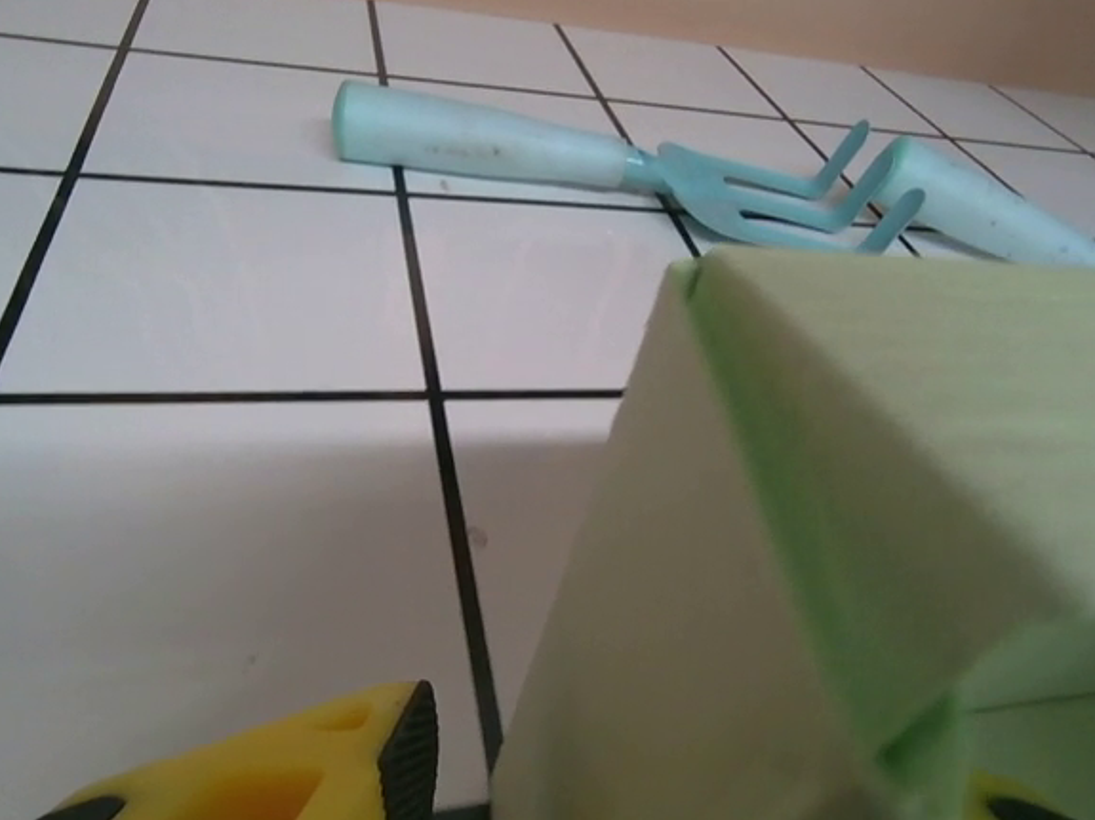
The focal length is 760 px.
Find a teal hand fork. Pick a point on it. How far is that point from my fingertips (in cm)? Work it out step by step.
Where the fingertips would meet: at (554, 717), depth ~ 9.4 cm
Teal hand fork: at (387, 126), depth ~ 25.1 cm
Ahead = object depth - fingertip depth = 25.1 - 9.4 = 15.7 cm
Right of the fingertips ~ -5.4 cm
Down from the fingertips ~ -14.1 cm
Distance = sqrt(ahead**2 + right**2 + down**2) = sqrt(15.7**2 + (-5.4)**2 + (-14.1)**2) = 21.8 cm
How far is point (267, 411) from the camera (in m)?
0.175
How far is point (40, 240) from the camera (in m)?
0.203
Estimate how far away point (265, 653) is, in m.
0.135
